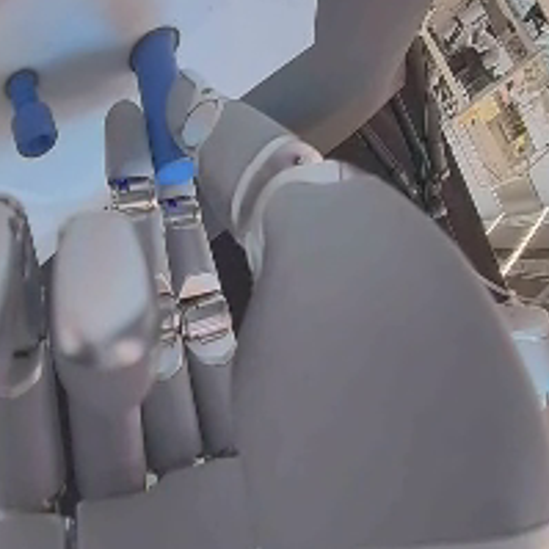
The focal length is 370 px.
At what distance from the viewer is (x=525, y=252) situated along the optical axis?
4.220 meters

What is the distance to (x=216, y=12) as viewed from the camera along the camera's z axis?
5.44 inches

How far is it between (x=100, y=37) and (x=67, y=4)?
2.1cm

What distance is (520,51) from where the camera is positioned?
2.808 metres

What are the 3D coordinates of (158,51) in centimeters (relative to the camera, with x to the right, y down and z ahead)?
(-4.1, -6.2, 11.7)

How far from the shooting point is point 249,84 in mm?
219

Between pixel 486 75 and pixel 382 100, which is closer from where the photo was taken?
pixel 382 100

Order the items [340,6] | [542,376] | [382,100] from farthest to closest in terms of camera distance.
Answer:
[382,100]
[542,376]
[340,6]

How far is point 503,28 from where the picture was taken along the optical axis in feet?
9.327

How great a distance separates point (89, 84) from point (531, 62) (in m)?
3.635

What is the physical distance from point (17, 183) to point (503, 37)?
400.5cm

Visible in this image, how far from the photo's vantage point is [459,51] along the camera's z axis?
3.154 m

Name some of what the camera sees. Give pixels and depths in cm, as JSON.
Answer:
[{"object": "peg", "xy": [31, 111], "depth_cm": 9.1}]

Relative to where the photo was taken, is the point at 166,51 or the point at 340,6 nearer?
the point at 166,51

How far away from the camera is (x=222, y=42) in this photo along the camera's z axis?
15.9 centimetres

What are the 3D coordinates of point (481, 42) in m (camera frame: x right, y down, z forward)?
(2.105, -1.827, 3.111)

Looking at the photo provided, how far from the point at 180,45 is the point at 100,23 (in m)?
0.044

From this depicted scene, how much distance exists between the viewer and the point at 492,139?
112.55 inches
